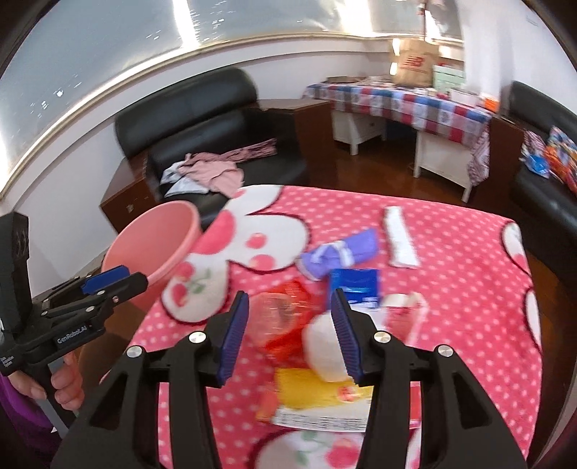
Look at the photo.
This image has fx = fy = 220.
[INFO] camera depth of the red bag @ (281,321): 226 mm
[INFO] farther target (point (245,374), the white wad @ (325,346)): Point (245,374)
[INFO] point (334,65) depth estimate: 1438 mm
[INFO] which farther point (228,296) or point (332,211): Point (332,211)
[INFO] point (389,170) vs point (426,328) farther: Point (389,170)
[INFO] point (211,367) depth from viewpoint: 64 mm
